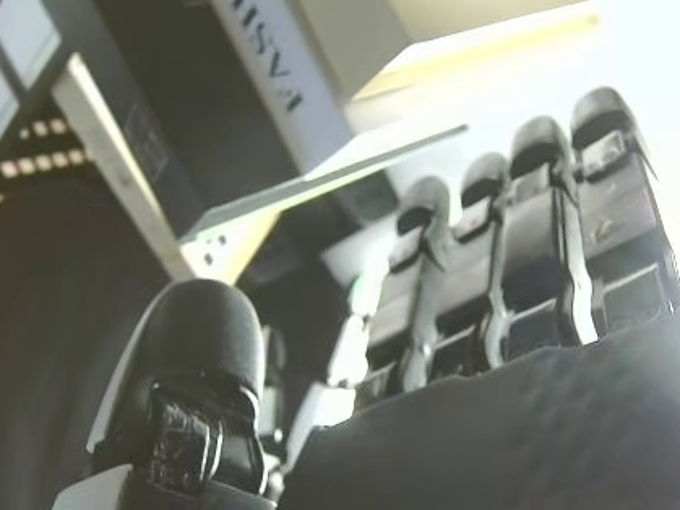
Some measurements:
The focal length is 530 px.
Operator: Work out how far pixel (288, 67) is from the camera's viewpoint.
Robot: 17.8 cm.
Operator: Calculate the distance from pixel (18, 101) to pixel (203, 56).
Robot: 28.8 cm.
Operator: camera to pixel (21, 25) distance pls
Robot: 38.3 cm.
Operator: So how far away from us is pixel (203, 56) in this picture?
Robot: 19.1 cm.
Operator: In terms of depth, which comes first from the camera: pixel (301, 150) or pixel (18, 101)?
Robot: Pixel (301, 150).
Operator: Tell me if pixel (218, 117) is beyond 8.3 cm from the camera.
Robot: Yep.
Operator: What distance separates pixel (484, 72) from the camera?
Robot: 20.6 cm.
Operator: what is distance between pixel (288, 67) and pixel (484, 72)
Robot: 7.7 cm.
